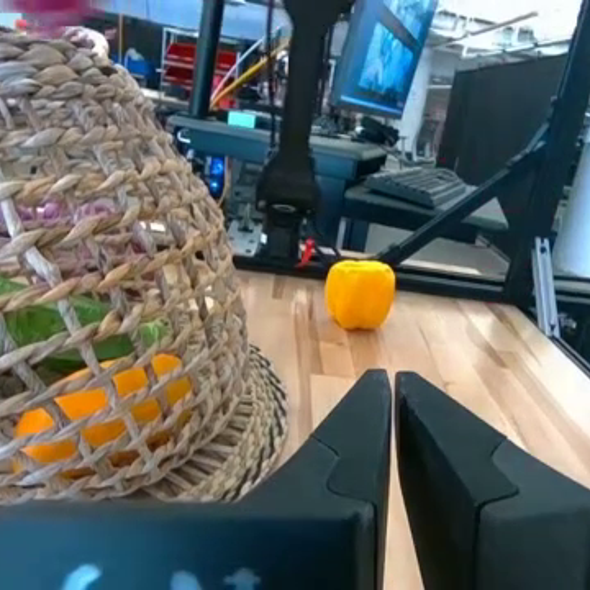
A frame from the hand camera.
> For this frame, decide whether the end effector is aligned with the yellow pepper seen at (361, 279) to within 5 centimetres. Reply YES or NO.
NO
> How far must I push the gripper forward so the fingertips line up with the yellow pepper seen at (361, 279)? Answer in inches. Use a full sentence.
Along where the gripper points, the separation between its tips and the yellow pepper seen at (361, 279) is 14.8 inches.
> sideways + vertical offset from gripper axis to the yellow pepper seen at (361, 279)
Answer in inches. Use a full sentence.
In the gripper's frame, pointing the fingers straight at the yellow pepper seen at (361, 279) calls for a shift of 0.1 inches to the right and 3.7 inches down.
